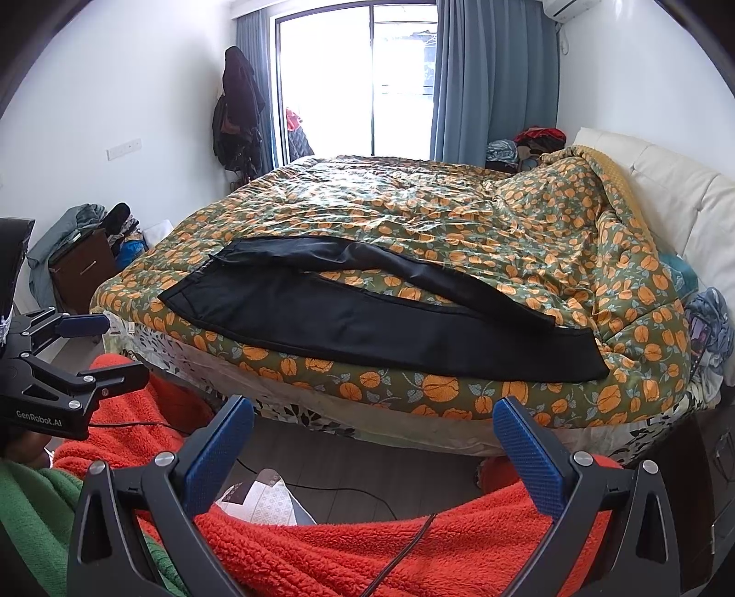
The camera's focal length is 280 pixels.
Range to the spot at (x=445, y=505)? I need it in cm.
approximately 64.9 centimetres
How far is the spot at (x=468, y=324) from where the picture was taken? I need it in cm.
approximately 49.2 centimetres
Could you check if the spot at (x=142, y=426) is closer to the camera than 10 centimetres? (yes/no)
no
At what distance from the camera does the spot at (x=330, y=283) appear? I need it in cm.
approximately 59.5 centimetres
